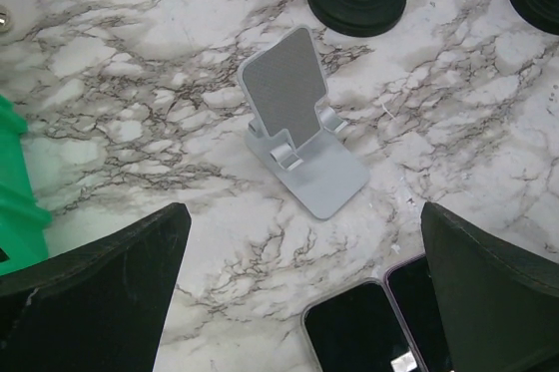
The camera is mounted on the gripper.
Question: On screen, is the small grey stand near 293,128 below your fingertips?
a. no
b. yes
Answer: a. no

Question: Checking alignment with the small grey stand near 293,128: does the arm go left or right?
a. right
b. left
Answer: b. left

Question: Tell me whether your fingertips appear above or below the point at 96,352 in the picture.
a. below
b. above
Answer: b. above

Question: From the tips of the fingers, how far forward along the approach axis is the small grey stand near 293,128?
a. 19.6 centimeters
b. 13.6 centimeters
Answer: b. 13.6 centimeters

